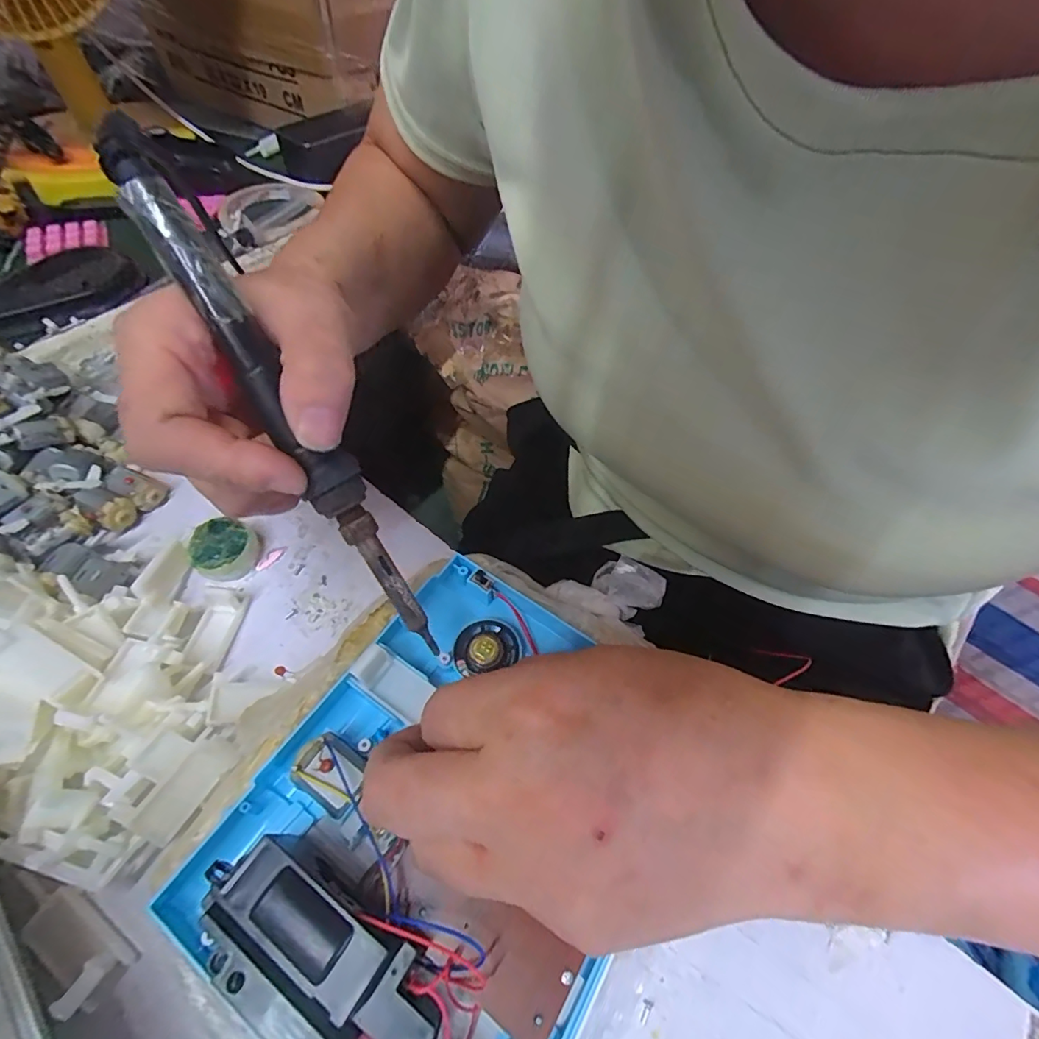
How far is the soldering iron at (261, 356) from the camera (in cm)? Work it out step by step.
Opposite edges: (106, 118), (440, 656)
True size across the view ≈ 21.3 cm
Apparent size = √((440 − 106)² + (656 − 118)²) = 633 px
Focal length ≈ 500 px
Distance from the camera = focal length × true size / apparent size = 500 × 21.3 / 633 = 16.8 cm
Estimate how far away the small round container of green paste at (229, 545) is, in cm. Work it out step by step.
Opposite edges: (186, 549), (262, 549)
True size across the view ≈ 4.1 cm
Apparent size = 262 − 186 = 76 px
Distance from the camera = focal length × true size / apparent size = 500 × 4.1 / 76 = 27.0 cm
